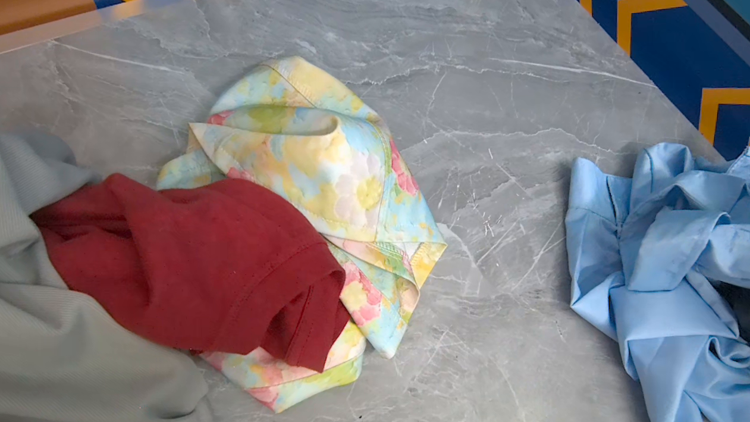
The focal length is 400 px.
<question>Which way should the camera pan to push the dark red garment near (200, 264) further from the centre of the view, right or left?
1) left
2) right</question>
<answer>2</answer>
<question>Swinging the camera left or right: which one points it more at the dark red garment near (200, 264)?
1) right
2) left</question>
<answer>2</answer>
